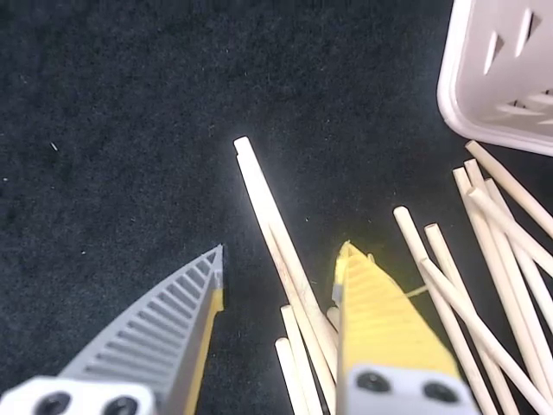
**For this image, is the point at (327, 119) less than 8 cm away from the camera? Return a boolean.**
false

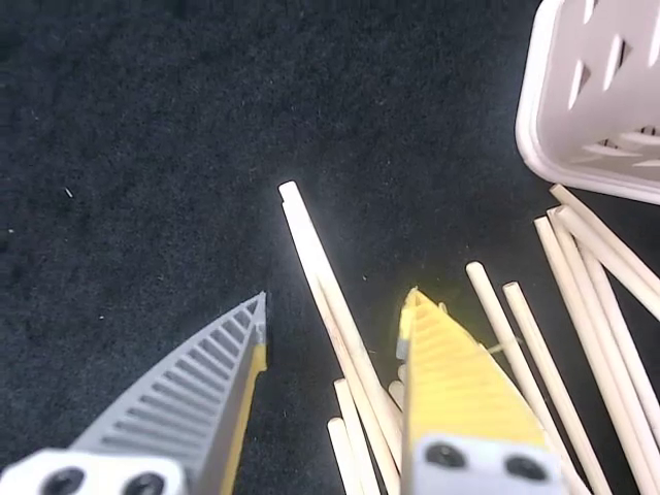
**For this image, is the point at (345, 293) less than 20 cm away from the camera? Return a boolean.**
true

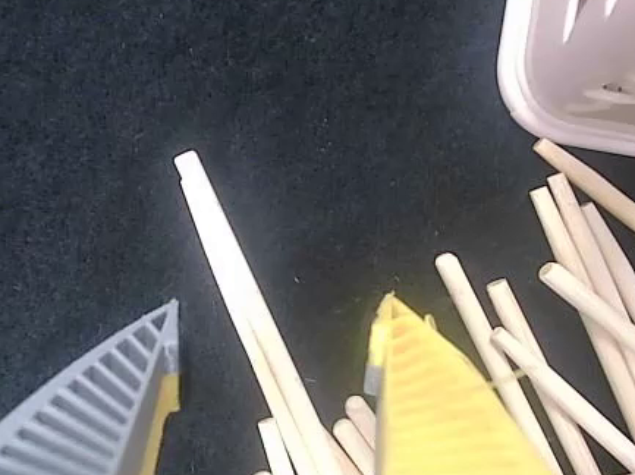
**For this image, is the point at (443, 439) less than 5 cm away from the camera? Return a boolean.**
false

